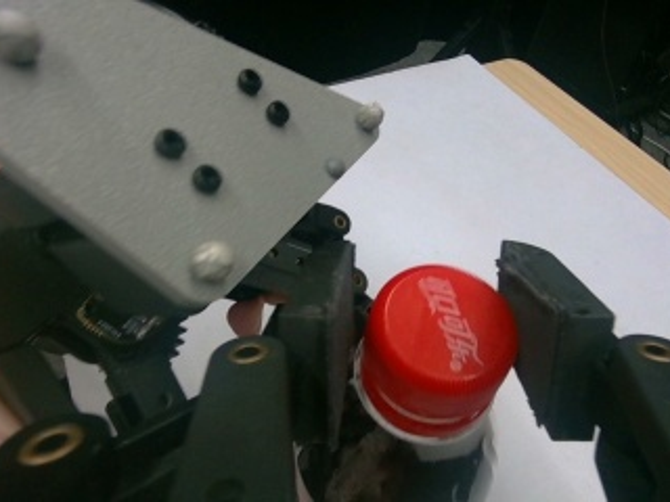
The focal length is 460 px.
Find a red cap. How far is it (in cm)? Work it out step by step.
Position in the image: (440, 329)
Edge pixels: (396, 427), (471, 277)
Apparent size = √((471 − 396)² + (427 − 277)²) = 168 px
True size ≈ 3.9 cm
Depth = focal length × true size ÷ apparent size = 460 × 3.9 ÷ 168 = 10.7 cm
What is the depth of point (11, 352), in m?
0.074
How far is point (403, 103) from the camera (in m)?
0.496
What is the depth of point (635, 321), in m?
0.351
